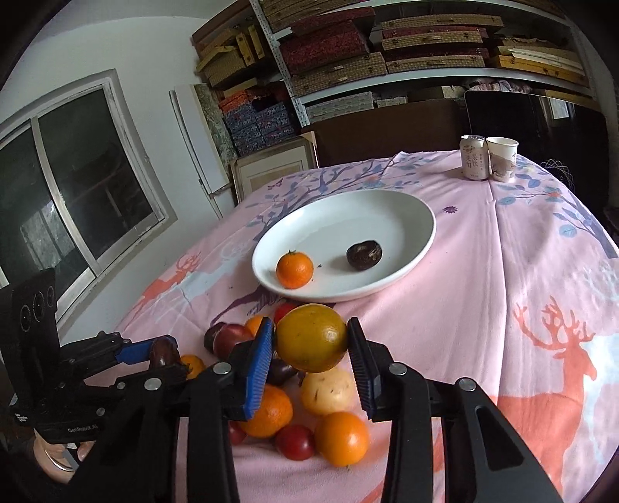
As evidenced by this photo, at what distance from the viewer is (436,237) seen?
0.293 m

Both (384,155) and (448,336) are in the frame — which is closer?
(448,336)

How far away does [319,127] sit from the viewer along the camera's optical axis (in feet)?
3.996

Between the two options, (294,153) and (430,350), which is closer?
(430,350)

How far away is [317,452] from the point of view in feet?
0.435

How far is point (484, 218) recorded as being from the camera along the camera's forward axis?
11.19 inches

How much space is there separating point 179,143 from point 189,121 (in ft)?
0.578

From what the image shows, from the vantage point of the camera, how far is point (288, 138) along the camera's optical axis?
55.19 inches

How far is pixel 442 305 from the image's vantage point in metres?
0.207

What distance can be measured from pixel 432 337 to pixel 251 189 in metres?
1.549

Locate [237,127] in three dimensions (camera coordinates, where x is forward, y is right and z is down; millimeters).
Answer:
(1467, -538, -993)

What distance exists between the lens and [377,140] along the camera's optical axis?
1.119 meters

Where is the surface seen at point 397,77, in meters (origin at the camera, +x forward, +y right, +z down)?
(0.875, 0.436, -0.949)

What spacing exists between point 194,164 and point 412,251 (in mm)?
1550

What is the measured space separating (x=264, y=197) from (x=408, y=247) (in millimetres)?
511

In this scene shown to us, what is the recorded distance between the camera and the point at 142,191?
1144 millimetres

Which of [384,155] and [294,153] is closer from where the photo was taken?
[384,155]
